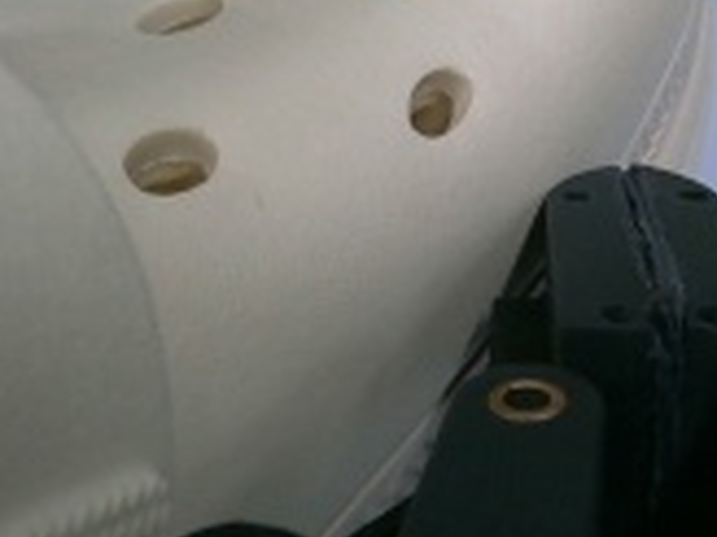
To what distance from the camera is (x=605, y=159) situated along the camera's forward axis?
119 millimetres

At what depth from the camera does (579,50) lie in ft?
0.361

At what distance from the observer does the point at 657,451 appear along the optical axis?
0.079 metres

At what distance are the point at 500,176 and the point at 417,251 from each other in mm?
14

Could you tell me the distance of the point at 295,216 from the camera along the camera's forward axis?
0.093 meters

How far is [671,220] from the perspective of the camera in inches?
3.71

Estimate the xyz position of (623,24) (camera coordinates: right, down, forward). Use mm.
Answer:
(34, -32, 118)

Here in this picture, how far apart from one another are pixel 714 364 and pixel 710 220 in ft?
0.078

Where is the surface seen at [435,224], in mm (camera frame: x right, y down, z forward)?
(8, -4, 96)

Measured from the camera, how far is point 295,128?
9.9cm

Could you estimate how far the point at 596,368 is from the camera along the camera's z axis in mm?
79

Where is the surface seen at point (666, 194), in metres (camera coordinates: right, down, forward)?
(0.035, -0.008, 0.103)

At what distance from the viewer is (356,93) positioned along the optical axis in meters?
0.097

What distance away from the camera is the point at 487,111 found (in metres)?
0.101
